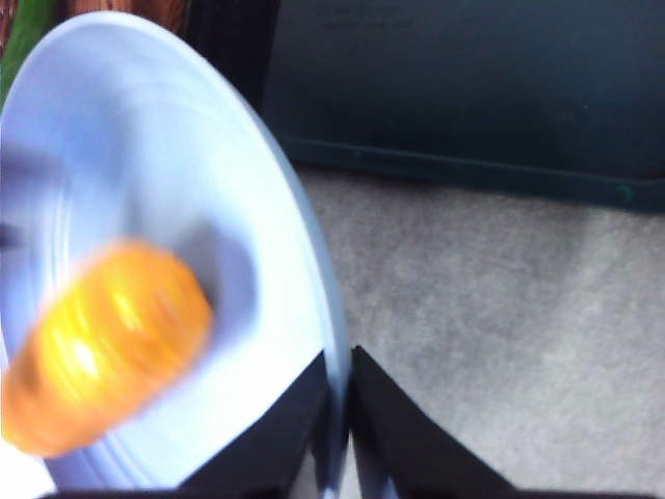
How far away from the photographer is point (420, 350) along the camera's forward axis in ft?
0.68

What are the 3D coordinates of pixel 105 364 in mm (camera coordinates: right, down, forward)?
(-72, 36, 145)

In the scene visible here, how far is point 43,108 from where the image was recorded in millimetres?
168

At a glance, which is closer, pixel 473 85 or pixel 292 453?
pixel 292 453

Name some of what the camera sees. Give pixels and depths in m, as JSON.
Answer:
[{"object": "flat black tray", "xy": [468, 83], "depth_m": 0.196}, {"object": "orange-yellow corn", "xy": [104, 348], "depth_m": 0.144}, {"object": "light blue plate", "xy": [156, 156], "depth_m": 0.157}]

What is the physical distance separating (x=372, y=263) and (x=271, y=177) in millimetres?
127

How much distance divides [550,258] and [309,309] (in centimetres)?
10.4

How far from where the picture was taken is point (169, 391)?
0.16 metres

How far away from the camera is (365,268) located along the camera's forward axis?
0.22 m

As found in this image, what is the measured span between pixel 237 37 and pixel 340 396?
0.23 meters

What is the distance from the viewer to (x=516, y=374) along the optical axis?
18.6 cm

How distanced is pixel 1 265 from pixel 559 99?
240 mm

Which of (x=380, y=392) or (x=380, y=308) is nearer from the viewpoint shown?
(x=380, y=392)

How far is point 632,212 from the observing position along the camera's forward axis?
0.543 feet

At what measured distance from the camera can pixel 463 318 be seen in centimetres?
19.7

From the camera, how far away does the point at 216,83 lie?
0.340ft

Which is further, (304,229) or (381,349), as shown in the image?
(381,349)

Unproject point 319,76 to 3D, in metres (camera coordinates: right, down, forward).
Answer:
(-0.011, -0.086, 0.235)
